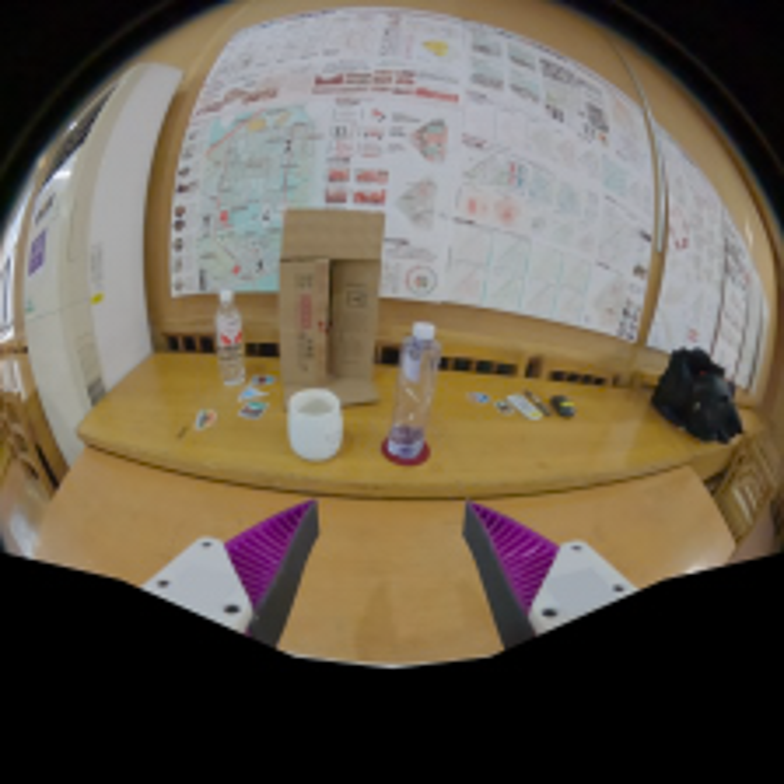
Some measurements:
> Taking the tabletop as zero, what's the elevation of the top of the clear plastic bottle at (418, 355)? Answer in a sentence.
The top of the clear plastic bottle at (418, 355) is 227 millimeters above the tabletop.
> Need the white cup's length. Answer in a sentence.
Measured along its longest side, the white cup is about 119 millimeters.
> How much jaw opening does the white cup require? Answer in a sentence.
Side to side, the width of the white cup is about 84 millimeters.
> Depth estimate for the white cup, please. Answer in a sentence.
The distance from the camera to the white cup is 448 millimeters.
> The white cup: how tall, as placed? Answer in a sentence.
As it sits, the white cup is 99 millimeters tall.
